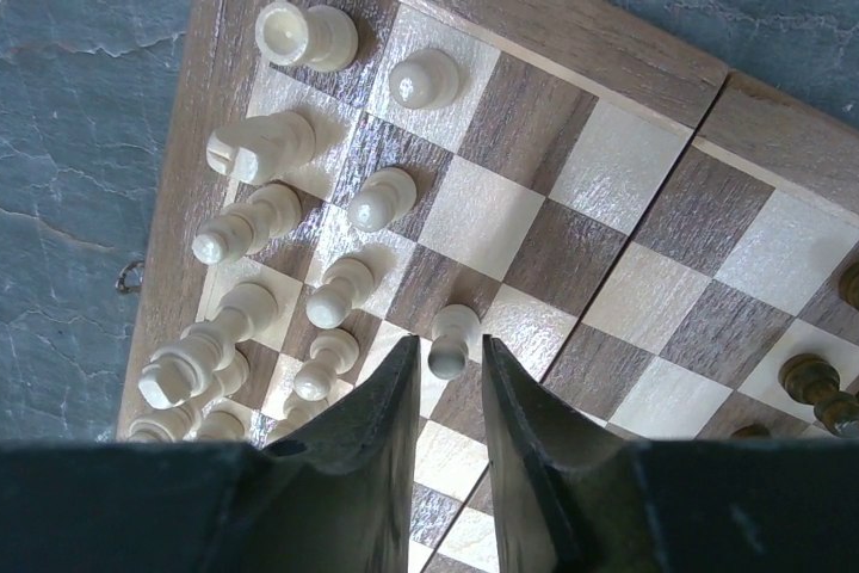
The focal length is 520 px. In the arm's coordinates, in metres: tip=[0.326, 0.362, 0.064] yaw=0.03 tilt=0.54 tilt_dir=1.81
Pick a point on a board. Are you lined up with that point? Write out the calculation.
Board: pixel (612, 211)
Where the gripper would land: (450, 348)
Error right in the image ≈ 0.046 m
Error up in the image ≈ 0.037 m
Image right, in the arm's axes = (cos(yaw), sin(yaw)) = (cos(0.03), sin(0.03)) = (1.000, 0.030)
Image up, in the arm's axes = (-sin(yaw), cos(yaw)) = (-0.030, 1.000)
Move = error right · image right + error up · image up = 0.046 · (1.000, 0.030) + 0.037 · (-0.030, 1.000) = (0.045, 0.038) m
Goal = tip + move = (0.326, 0.362) + (0.045, 0.038) = (0.371, 0.400) m
Length of the move = √(0.045² + 0.038²) = 0.059 m
Lined up (within 0.02 m)? 0.059 ≥ 0.02, so no
